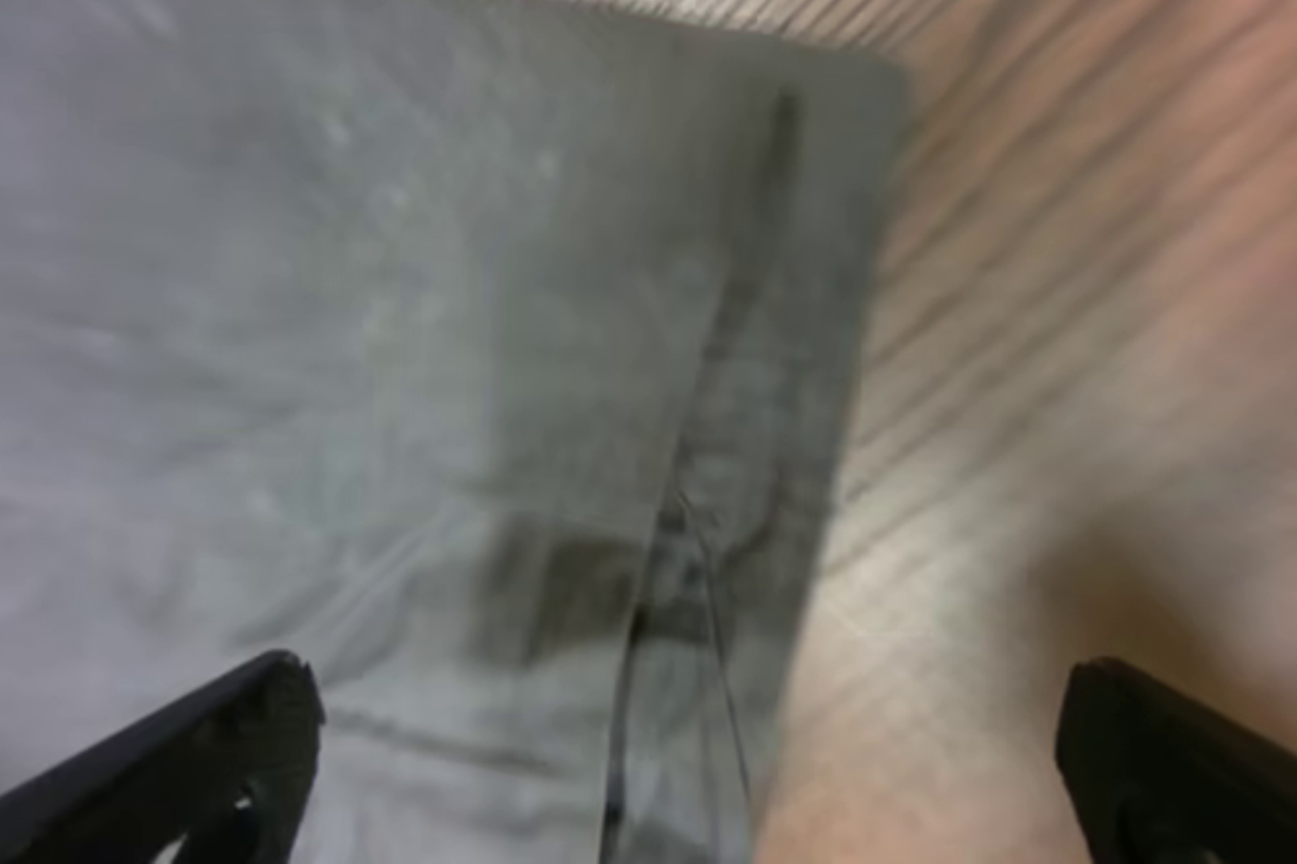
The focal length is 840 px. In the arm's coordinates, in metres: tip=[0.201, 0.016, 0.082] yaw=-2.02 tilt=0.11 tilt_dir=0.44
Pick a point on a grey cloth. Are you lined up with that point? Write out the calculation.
Grey cloth: at (369, 252)
Where the gripper would land: (725, 412)
Gap right in the image ≈ -0.074 m
Gap up in the image ≈ 0.031 m
Image right, in the arm's axes = (cos(yaw), sin(yaw)) = (cos(-2.02), sin(-2.02)) = (-0.434, -0.901)
Image up, in the arm's axes = (-sin(yaw), cos(yaw)) = (0.901, -0.434)
Move = gap right × image right + gap up × image up = -0.074 × (-0.434, -0.901) + 0.031 × (0.901, -0.434) = (0.060, 0.053) m
New position = tip + move = (0.201, 0.016) + (0.060, 0.053) = (0.261, 0.069) m
Distance to move = √(0.060² + 0.053²) = 0.080 m
Lined up (within 0.02 m)? 0.080 ≥ 0.02, so no
